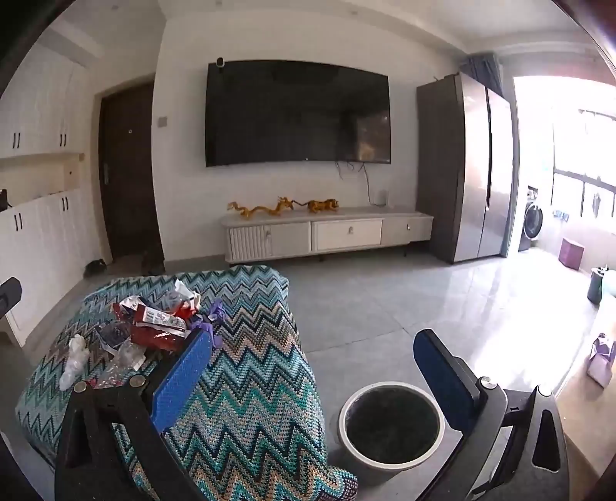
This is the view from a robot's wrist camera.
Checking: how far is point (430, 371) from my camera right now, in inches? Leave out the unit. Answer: 3
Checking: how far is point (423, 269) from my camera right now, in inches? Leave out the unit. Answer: 72
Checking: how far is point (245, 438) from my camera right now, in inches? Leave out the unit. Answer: 9
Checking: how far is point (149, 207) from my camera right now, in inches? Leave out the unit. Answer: 82
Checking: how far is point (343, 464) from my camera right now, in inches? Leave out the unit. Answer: 20
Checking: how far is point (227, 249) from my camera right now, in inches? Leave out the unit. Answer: 65
